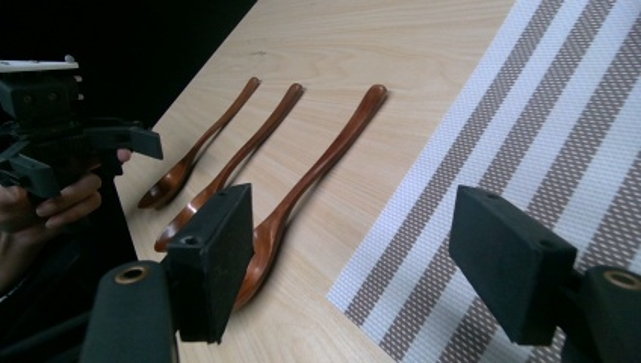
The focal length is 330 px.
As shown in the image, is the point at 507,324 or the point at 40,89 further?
the point at 40,89

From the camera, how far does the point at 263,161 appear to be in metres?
0.269

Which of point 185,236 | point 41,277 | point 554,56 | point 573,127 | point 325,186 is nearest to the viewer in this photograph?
point 185,236

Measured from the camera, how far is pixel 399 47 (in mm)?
240

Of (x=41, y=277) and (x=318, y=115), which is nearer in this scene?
(x=318, y=115)

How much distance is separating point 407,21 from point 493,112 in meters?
0.129

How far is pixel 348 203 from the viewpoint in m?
0.188

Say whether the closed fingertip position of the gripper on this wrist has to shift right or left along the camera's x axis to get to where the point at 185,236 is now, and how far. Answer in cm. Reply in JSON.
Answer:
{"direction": "left", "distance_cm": 3.8}

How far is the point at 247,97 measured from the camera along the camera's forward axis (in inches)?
14.14

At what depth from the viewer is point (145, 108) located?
3.214 feet

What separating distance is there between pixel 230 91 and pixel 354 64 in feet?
0.657

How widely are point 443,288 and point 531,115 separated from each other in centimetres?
8.8

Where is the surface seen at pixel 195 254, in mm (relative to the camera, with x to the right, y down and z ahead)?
(-25, 15, 66)

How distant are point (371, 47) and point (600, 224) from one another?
0.668ft

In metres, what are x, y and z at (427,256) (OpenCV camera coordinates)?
(0.047, 0.033, 0.143)

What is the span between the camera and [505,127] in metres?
0.153

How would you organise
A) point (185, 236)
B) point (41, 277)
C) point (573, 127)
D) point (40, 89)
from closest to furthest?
point (185, 236) → point (573, 127) → point (40, 89) → point (41, 277)

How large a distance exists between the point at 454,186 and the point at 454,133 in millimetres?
32

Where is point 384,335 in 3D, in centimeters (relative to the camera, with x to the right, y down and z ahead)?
(2.7, 6.4, 13.6)

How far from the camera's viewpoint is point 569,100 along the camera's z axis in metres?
0.141

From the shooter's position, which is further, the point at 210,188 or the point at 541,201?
the point at 210,188

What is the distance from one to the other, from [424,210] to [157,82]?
104.2cm

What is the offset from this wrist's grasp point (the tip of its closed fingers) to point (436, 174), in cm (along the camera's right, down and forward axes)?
(4.9, -1.0, 5.0)

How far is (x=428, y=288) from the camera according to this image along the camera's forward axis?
0.443 feet

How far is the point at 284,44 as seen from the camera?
1.260 ft

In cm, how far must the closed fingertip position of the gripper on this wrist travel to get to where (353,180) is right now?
8.4

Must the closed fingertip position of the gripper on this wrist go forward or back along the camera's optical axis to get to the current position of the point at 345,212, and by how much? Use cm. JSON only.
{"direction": "forward", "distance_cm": 7.3}
